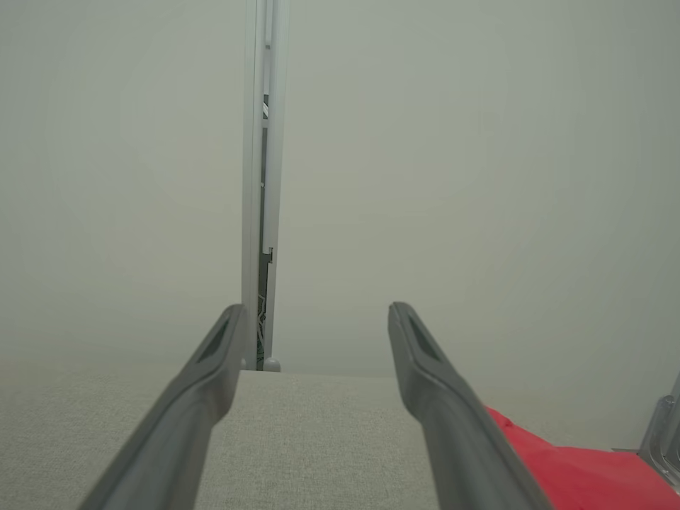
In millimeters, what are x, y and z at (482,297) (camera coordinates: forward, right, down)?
(771, 303, 90)

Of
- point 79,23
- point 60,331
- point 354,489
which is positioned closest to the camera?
point 354,489

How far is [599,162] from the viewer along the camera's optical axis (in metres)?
0.72

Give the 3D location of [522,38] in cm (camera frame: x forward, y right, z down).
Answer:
(66.6, 34.0, -40.4)

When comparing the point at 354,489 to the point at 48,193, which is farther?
the point at 48,193

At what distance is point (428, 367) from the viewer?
8.1cm

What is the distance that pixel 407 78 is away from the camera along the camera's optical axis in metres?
0.68

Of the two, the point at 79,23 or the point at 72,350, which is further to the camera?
the point at 72,350

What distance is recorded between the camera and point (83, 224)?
69.4 centimetres

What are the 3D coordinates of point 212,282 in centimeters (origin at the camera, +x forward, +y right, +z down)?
(74.0, -27.5, 6.1)

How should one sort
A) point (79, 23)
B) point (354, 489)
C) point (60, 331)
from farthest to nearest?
point (60, 331) → point (79, 23) → point (354, 489)

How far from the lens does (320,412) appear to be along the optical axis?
408mm

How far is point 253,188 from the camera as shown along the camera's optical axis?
70.6 centimetres

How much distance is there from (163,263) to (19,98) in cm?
43.4

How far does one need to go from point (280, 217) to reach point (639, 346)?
83.6 cm

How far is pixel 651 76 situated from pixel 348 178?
1.997 feet

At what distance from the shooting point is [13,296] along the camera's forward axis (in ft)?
2.35

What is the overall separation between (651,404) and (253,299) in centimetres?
94.5

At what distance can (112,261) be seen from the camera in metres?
0.71

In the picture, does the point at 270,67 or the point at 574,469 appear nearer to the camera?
the point at 574,469

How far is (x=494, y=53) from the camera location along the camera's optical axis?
0.67 meters

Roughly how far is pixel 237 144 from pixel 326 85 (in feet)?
0.68

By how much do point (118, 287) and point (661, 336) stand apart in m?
1.20
